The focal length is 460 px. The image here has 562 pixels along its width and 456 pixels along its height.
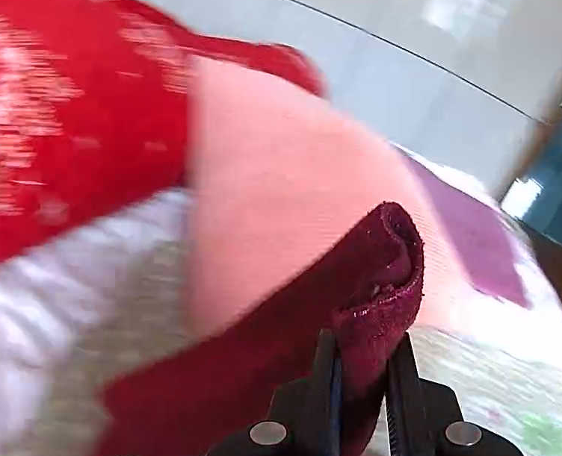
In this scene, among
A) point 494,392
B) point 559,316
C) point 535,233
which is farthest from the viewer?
point 535,233

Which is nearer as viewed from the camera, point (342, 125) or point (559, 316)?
point (342, 125)

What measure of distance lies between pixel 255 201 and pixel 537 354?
1.755ft

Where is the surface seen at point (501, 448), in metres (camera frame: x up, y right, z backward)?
(-0.039, 0.037, -0.066)

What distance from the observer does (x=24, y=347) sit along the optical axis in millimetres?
379

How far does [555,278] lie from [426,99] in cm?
139.7

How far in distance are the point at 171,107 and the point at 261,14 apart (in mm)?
1463

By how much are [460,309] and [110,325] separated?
1.501 ft

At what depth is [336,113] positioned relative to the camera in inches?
26.38

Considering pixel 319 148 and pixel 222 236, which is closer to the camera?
pixel 222 236

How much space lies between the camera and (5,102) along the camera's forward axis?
1.266ft

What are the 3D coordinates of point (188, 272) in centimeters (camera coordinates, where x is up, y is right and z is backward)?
(-4.5, -9.6, -47.2)

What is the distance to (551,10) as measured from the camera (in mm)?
1594

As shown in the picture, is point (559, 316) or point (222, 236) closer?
point (222, 236)

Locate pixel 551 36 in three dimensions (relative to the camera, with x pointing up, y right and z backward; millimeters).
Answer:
(868, 1159, -1653)

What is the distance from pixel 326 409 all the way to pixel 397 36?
1960mm

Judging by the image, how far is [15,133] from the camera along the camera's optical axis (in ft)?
1.267

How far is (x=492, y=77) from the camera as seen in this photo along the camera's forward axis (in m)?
1.796

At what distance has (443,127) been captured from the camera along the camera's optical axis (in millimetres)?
1946

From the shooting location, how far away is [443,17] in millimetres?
1712

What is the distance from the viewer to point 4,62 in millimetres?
409

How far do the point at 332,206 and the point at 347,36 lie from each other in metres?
1.545

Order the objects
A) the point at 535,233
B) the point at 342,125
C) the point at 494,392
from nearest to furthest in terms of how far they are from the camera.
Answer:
the point at 494,392 < the point at 342,125 < the point at 535,233
